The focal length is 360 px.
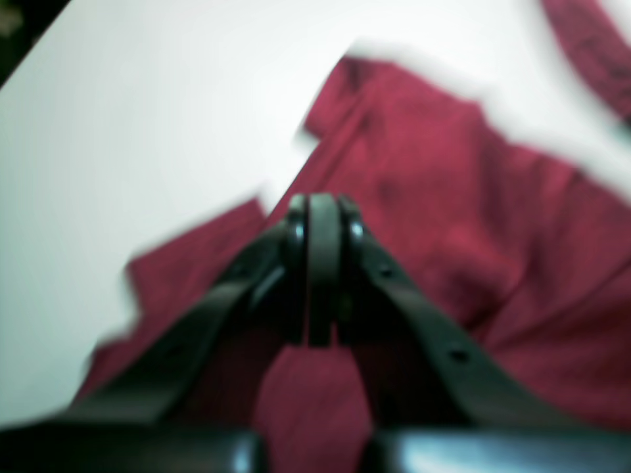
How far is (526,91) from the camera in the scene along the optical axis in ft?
0.932

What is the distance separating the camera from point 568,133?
272 millimetres

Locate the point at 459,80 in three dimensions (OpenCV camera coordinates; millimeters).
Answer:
(115, -125, 286)

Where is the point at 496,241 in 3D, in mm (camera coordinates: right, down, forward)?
(120, 3, 237)

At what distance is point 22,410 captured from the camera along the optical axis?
19.8cm

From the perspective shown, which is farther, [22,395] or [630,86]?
[630,86]

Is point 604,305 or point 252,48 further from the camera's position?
point 252,48

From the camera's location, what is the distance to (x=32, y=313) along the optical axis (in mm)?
218

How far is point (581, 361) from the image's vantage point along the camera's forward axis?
21.6 centimetres

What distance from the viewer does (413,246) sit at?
23.8 cm

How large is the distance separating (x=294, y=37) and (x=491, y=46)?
0.165m

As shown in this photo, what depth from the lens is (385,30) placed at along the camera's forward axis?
0.303 m

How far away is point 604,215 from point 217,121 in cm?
28.2

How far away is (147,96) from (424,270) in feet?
0.801

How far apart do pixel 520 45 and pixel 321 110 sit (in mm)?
181

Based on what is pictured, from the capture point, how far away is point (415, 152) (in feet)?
0.851

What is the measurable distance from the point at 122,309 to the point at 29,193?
0.370 ft

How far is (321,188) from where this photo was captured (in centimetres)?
25.1

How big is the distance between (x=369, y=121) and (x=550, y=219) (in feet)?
0.467

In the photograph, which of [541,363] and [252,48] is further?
[252,48]

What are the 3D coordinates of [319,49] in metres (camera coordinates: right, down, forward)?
(0.003, -0.154, 0.295)
